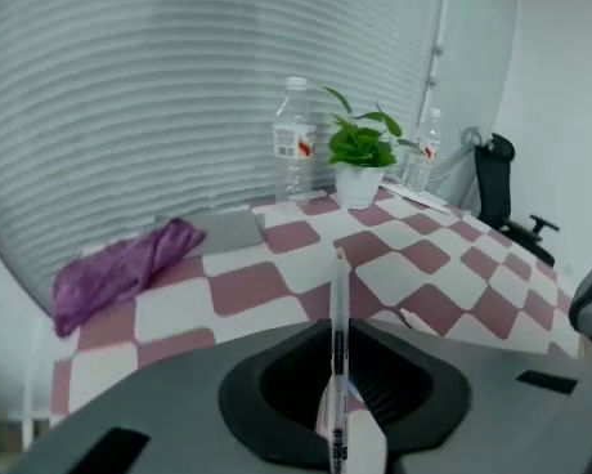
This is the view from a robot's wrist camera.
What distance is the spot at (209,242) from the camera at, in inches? 11.6 inches
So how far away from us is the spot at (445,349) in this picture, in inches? 2.2 inches
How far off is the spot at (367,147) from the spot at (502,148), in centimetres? 139.7 centimetres
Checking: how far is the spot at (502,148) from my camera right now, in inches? 30.3 inches
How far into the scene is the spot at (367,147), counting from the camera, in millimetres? 303 millimetres
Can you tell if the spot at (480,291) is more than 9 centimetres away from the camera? Yes
